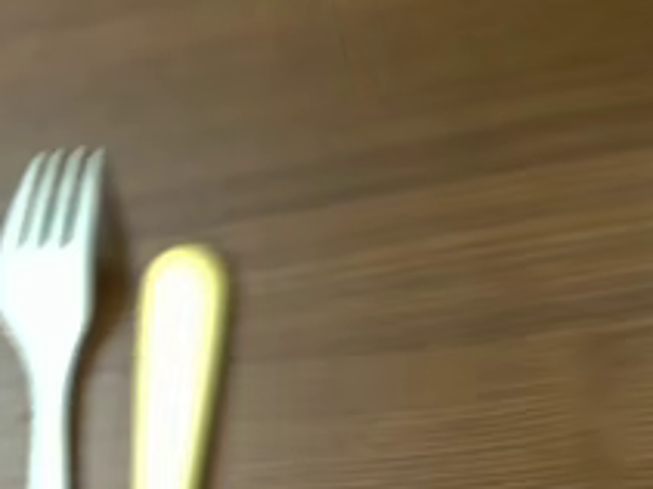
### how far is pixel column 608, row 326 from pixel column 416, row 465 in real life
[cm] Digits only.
6.2

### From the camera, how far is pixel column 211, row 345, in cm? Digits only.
27.4

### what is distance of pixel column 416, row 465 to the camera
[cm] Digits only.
26.3

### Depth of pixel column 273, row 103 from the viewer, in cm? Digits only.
28.9

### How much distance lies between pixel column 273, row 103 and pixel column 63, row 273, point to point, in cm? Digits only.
7.6

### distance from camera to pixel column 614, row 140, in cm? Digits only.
27.2

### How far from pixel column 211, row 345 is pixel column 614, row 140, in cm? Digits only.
12.2

